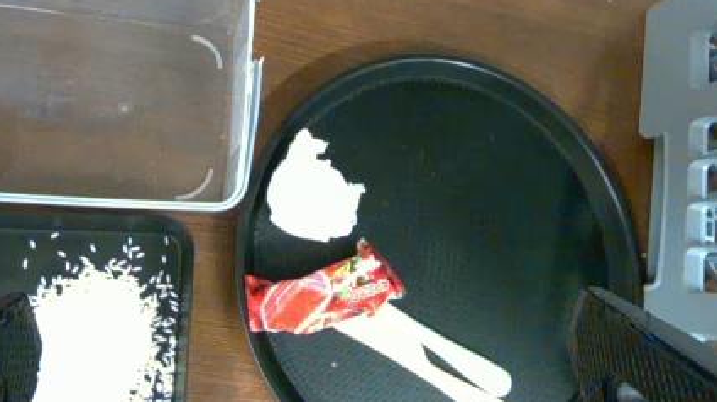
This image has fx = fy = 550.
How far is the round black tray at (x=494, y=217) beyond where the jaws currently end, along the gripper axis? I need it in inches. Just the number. 13.5
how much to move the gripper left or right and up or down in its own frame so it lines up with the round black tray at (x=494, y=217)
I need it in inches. right 6.5, down 8.8
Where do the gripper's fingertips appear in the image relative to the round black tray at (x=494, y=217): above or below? below
